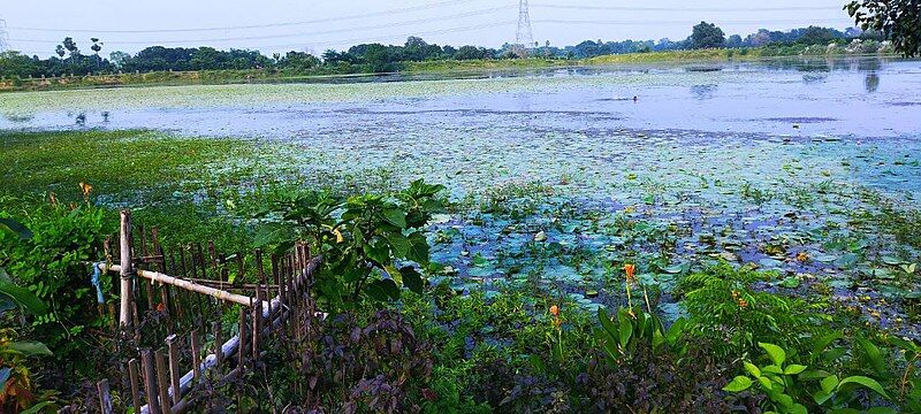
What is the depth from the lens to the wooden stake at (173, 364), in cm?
199.3
